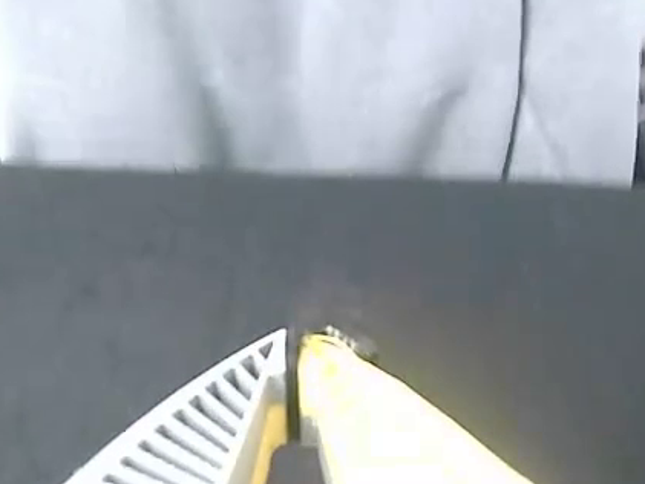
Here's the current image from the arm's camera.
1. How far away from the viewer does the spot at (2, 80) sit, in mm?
approximately 589 millimeters
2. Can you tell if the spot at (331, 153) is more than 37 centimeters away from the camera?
yes
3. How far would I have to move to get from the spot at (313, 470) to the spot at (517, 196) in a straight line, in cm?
approximately 21.8 centimeters
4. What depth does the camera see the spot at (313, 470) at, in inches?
approximately 12.9 inches
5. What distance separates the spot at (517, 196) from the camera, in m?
approximately 0.441 meters
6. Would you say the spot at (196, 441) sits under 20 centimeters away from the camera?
yes
